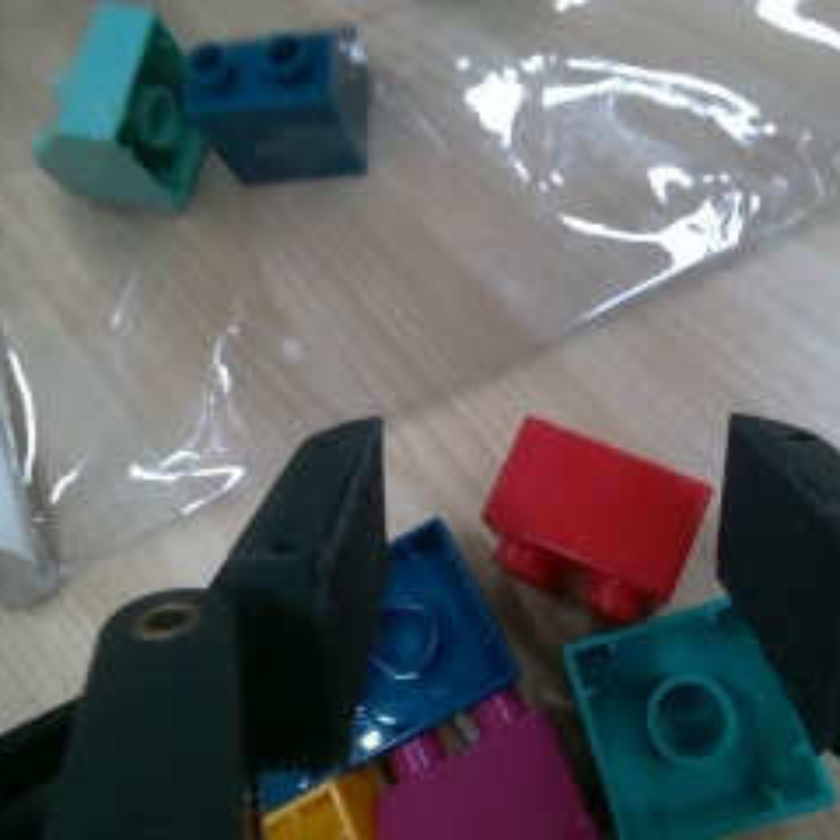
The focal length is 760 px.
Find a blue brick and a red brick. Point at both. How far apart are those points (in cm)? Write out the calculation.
Blue brick: at (435, 638), depth ≈ 13.3 cm
Red brick: at (600, 509), depth ≈ 11.8 cm
Difference across the image ≈ 3.6 cm
Depth difference = 13.3 - 11.8 = 1.5 cm
Total distance = sqrt(difference across the image^2 + depth difference^2) = sqrt(3.6^2 + 1.5^2) = 3.9 cm
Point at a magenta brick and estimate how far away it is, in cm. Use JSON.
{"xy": [488, 789], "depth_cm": 12.0}
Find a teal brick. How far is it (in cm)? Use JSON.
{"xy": [687, 736], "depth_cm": 12.0}
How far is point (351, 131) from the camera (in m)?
0.169
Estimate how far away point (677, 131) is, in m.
0.171
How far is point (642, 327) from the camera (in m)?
0.158
